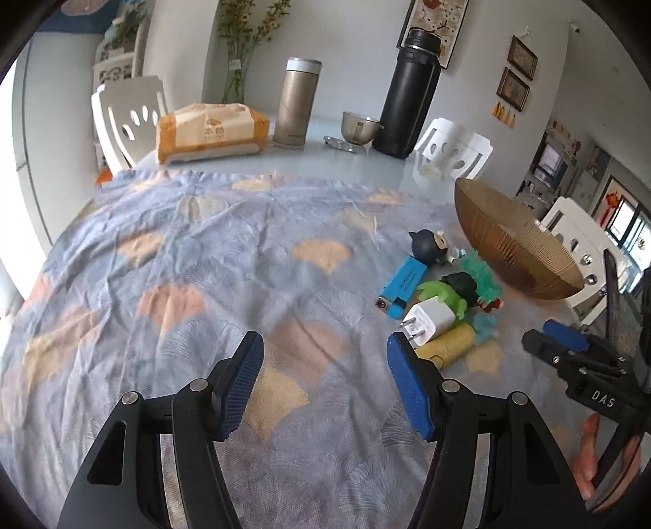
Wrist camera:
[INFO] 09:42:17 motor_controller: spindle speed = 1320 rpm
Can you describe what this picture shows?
A black gripper with blue pads reaches over a table with a patterned cloth, where a small pile of colorful items sits beside a woven-looking bowl, with bottles, a packet and white chairs behind.
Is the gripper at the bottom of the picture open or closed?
The gripper is open, with its two jaws apart.
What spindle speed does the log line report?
1320 rpm
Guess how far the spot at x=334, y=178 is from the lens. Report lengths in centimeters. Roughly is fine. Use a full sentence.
The depth of the spot at x=334, y=178 is 38 centimeters.
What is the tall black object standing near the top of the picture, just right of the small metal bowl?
It is a black bottle with a lid.
